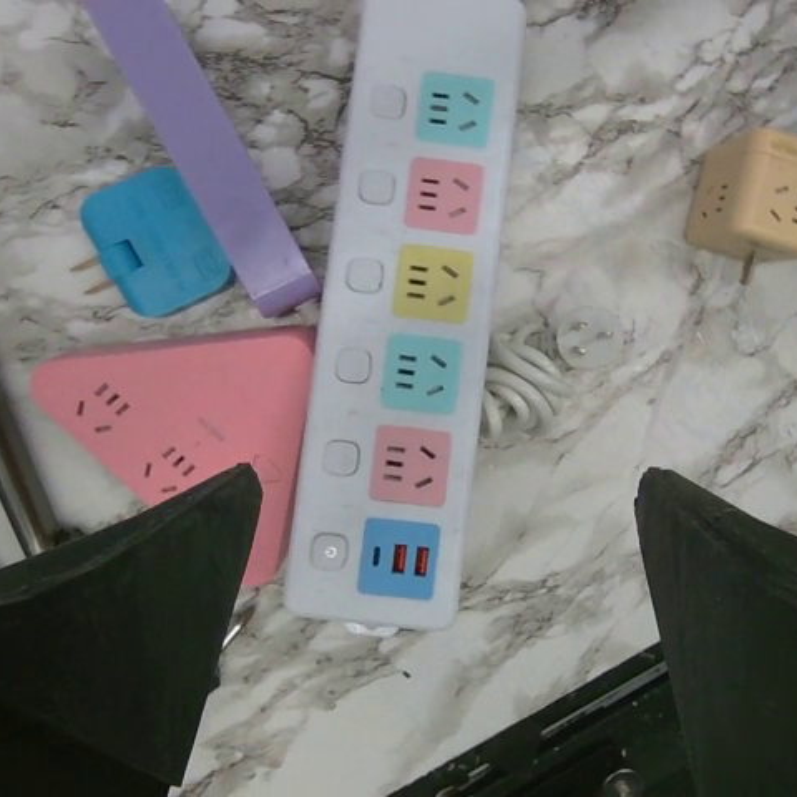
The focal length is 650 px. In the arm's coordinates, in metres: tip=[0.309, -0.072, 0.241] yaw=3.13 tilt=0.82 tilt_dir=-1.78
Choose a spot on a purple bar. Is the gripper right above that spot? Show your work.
Purple bar: pixel (200, 140)
Going straight down, the gripper lands at: (394, 424)
Gap right in the picture ≈ -0.084 m
Gap up in the picture ≈ 0.127 m
Picture right, in the arm's axes = (cos(yaw), sin(yaw)) = (cos(3.13), sin(3.13)) = (-1.000, 0.012)
Picture up, in the arm's axes = (-sin(yaw), cos(yaw)) = (-0.012, -1.000)
Move = gap right × picture right + gap up × picture up = -0.084 × (-1.000, 0.012) + 0.127 × (-0.012, -1.000) = (0.082, -0.128) m
Target = tip + move = (0.309, -0.072) + (0.082, -0.128) = (0.391, -0.200) m
Distance to move = √(0.082² + (-0.128)²) = 0.152 m
Lined up (within 0.02 m)? 0.152 ≥ 0.02, so no
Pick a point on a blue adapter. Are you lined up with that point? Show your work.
Blue adapter: pixel (150, 256)
Going straight down, the gripper lands at: (394, 424)
Gap right in the picture ≈ -0.115 m
Gap up in the picture ≈ 0.081 m
Picture right, in the arm's axes = (cos(yaw), sin(yaw)) = (cos(3.13), sin(3.13)) = (-1.000, 0.012)
Picture up, in the arm's axes = (-sin(yaw), cos(yaw)) = (-0.012, -1.000)
Move = gap right × picture right + gap up × picture up = -0.115 × (-1.000, 0.012) + 0.081 × (-0.012, -1.000) = (0.114, -0.082) m
Target = tip + move = (0.309, -0.072) + (0.114, -0.082) = (0.423, -0.154) m
Distance to move = √(0.114² + (-0.082)²) = 0.140 m
Lined up (within 0.02 m)? 0.140 ≥ 0.02, so no
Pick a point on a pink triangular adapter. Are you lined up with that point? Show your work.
Pink triangular adapter: pixel (193, 424)
Going straight down, the gripper lands at: (394, 424)
Gap right in the picture ≈ -0.094 m
Gap up in the picture ≈ -0.001 m
Picture right, in the arm's axes = (cos(yaw), sin(yaw)) = (cos(3.13), sin(3.13)) = (-1.000, 0.012)
Picture up, in the arm's axes = (-sin(yaw), cos(yaw)) = (-0.012, -1.000)
Move = gap right × picture right + gap up × picture up = -0.094 × (-1.000, 0.012) + (-0.001) × (-0.012, -1.000) = (0.094, 0.000) m
Target = tip + move = (0.309, -0.072) + (0.094, 0.000) = (0.403, -0.072) m
Distance to move = √(0.094² + 0.000²) = 0.094 m
Lined up (within 0.02 m)? 0.094 ≥ 0.02, so no
